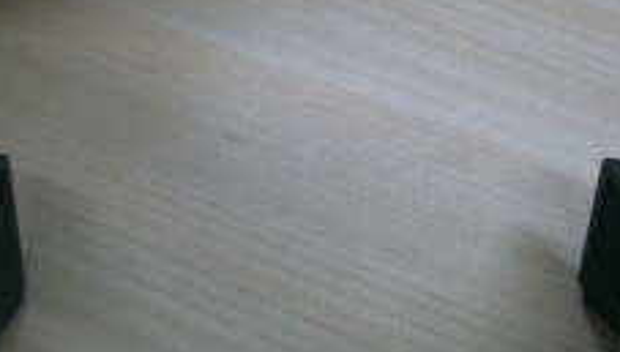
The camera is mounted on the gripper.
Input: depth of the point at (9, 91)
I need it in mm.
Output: 108 mm
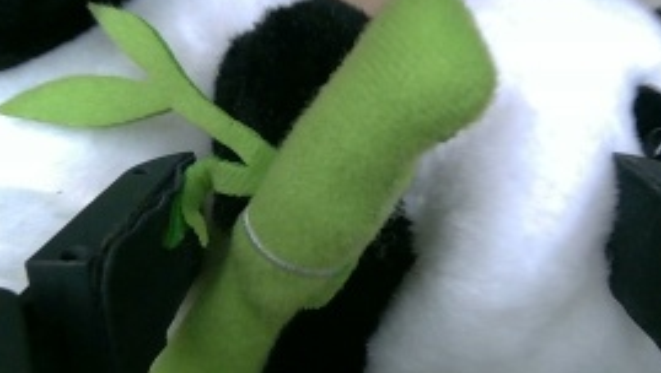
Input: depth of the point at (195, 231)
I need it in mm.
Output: 90 mm
